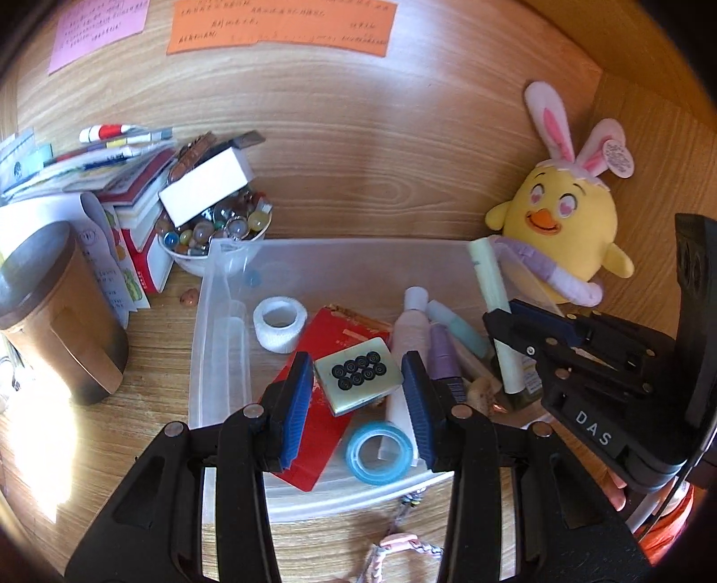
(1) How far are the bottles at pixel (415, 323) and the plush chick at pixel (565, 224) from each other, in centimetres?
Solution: 20.0 centimetres
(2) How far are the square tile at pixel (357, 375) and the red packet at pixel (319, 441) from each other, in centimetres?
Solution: 6.1 centimetres
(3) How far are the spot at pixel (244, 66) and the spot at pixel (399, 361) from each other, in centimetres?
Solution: 28.7 centimetres
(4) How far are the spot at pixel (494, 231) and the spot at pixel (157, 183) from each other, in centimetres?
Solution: 41.5 centimetres
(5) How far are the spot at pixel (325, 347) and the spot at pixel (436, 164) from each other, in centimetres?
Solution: 24.2 centimetres
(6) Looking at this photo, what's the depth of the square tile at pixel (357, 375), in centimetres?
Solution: 11.2 centimetres
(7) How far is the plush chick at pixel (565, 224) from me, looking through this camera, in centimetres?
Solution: 22.6 centimetres
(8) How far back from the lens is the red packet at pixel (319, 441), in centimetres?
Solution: 13.8 centimetres
